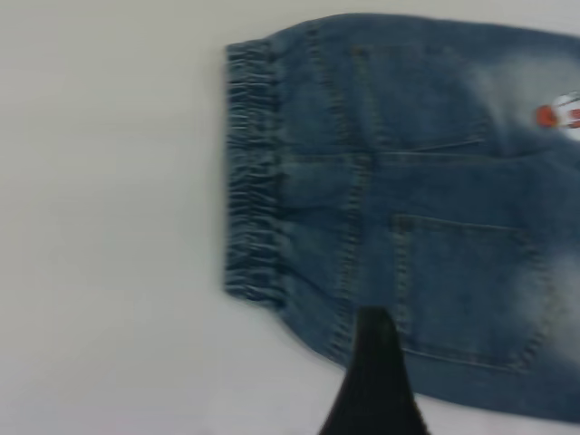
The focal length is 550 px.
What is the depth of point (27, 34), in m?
0.50
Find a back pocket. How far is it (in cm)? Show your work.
Location: (476, 298)
Edges: (397, 284), (556, 304)
Span in pixels = √((556 − 397)² + (304 − 284)²) = 160 px
Actual span ≈ 13.4 cm
Depth = focal length × actual span ÷ span in pixels = 550 × 13.4 ÷ 160 = 46.1 cm
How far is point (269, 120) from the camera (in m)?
0.49
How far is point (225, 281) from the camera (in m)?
0.43
